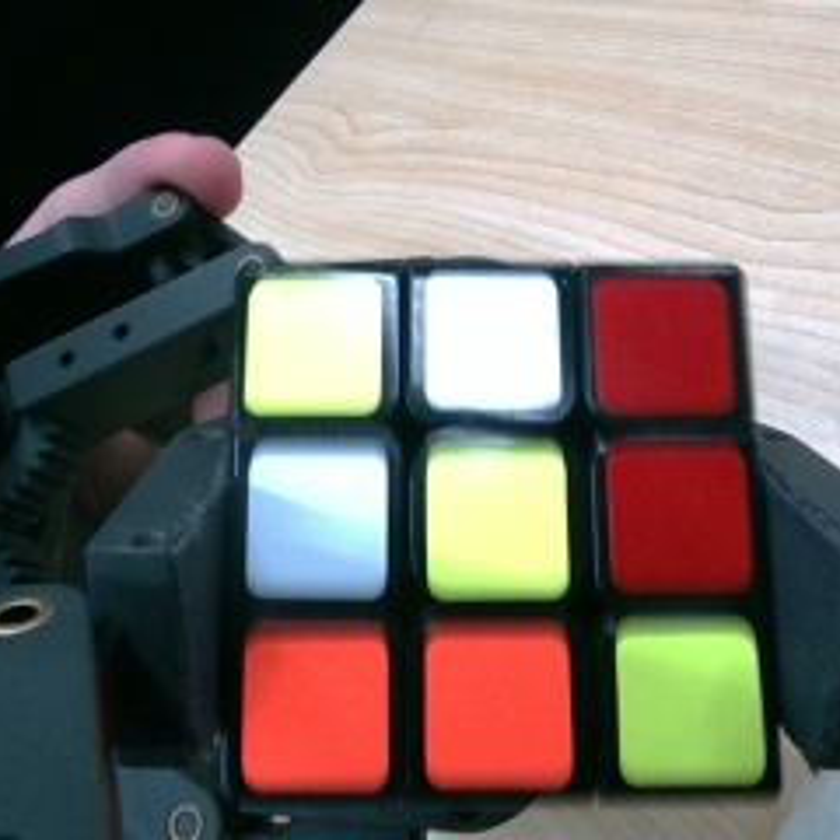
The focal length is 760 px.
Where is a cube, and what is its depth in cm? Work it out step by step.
Location: (498, 526)
Edge pixels: (497, 442), (497, 600)
Span in the image = 600 - 442 = 158 px
True span: about 1.6 cm
Depth = focal length * true span / span in the image = 760 * 1.6 / 158 = 7.7 cm
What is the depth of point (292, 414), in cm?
8.3
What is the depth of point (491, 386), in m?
0.083
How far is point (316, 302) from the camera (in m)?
0.086
